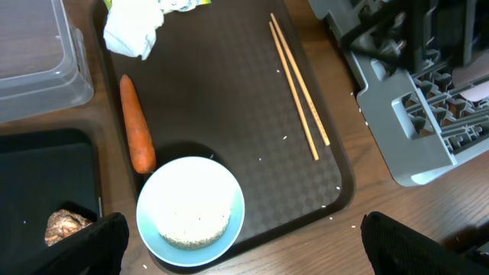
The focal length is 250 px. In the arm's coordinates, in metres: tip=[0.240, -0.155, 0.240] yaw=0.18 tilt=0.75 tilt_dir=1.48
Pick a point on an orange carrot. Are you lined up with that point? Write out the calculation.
Orange carrot: at (143, 156)
Where the gripper would land if lowered straight down: (201, 210)
Gap right in the picture ≈ -0.073 m
Gap up in the picture ≈ 0.062 m
Picture right, in the arm's axes = (cos(yaw), sin(yaw)) = (cos(0.18), sin(0.18)) = (0.984, 0.179)
Picture up, in the arm's axes = (-sin(yaw), cos(yaw)) = (-0.179, 0.984)
Move = gap right × picture right + gap up × picture up = -0.073 × (0.984, 0.179) + 0.062 × (-0.179, 0.984) = (-0.083, 0.048) m
Goal = tip + move = (0.240, -0.155) + (-0.083, 0.048) = (0.157, -0.107) m
Length of the move = √((-0.083)² + 0.048²) = 0.096 m
Lined up (within 0.02 m)? 0.096 ≥ 0.02, so no
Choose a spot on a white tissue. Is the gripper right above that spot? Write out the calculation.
White tissue: at (134, 18)
Where the gripper would land if lowered straight down: (201, 210)
Gap right in the picture ≈ -0.106 m
Gap up in the picture ≈ 0.256 m
Picture right, in the arm's axes = (cos(yaw), sin(yaw)) = (cos(0.18), sin(0.18)) = (0.984, 0.179)
Picture up, in the arm's axes = (-sin(yaw), cos(yaw)) = (-0.179, 0.984)
Move = gap right × picture right + gap up × picture up = -0.106 × (0.984, 0.179) + 0.256 × (-0.179, 0.984) = (-0.150, 0.233) m
Goal = tip + move = (0.240, -0.155) + (-0.150, 0.233) = (0.090, 0.078) m
Length of the move = √((-0.150)² + 0.233²) = 0.277 m
Lined up (within 0.02 m)? 0.277 ≥ 0.02, so no
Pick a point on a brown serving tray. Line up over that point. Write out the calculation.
Brown serving tray: at (209, 79)
Where the gripper would land if lowered straight down: (201, 210)
Gap right in the picture ≈ 0.004 m
Gap up in the picture ≈ 0.187 m
Picture right, in the arm's axes = (cos(yaw), sin(yaw)) = (cos(0.18), sin(0.18)) = (0.984, 0.179)
Picture up, in the arm's axes = (-sin(yaw), cos(yaw)) = (-0.179, 0.984)
Move = gap right × picture right + gap up × picture up = 0.004 × (0.984, 0.179) + 0.187 × (-0.179, 0.984) = (-0.030, 0.185) m
Goal = tip + move = (0.240, -0.155) + (-0.030, 0.185) = (0.210, 0.030) m
Length of the move = √((-0.030)² + 0.185²) = 0.187 m
Lined up before the move (within 0.02 m)? 0.187 ≥ 0.02, so no
